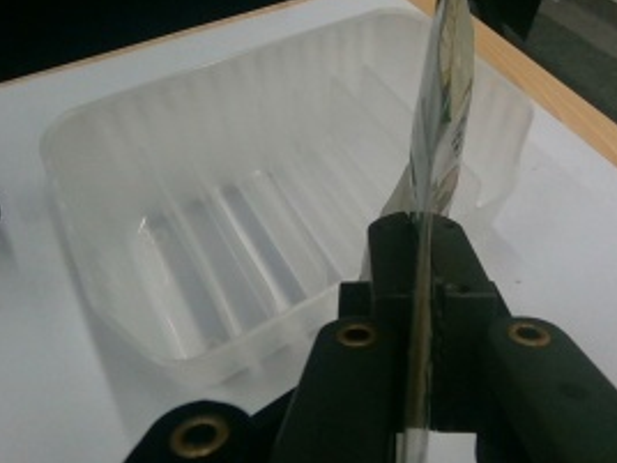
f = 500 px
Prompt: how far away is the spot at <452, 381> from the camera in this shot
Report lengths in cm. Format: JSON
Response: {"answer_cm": 7.6}

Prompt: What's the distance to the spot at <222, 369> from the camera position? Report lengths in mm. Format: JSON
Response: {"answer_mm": 254}

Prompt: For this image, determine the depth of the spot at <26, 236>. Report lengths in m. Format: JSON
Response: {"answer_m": 0.344}

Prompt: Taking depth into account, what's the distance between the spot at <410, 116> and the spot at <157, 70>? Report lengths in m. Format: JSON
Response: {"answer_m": 0.252}

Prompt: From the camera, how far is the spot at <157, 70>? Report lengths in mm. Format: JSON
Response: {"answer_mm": 449}

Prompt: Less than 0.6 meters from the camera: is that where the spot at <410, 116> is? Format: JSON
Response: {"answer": true}

